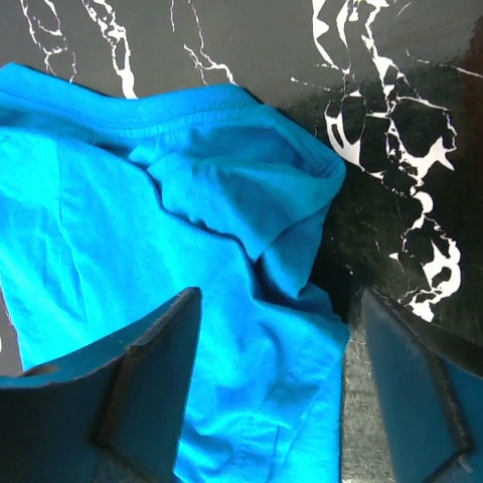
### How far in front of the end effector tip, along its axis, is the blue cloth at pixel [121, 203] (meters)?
approximately 0.066 m

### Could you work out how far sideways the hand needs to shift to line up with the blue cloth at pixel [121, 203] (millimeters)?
left 82 mm

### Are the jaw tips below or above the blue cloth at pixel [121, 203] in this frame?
below

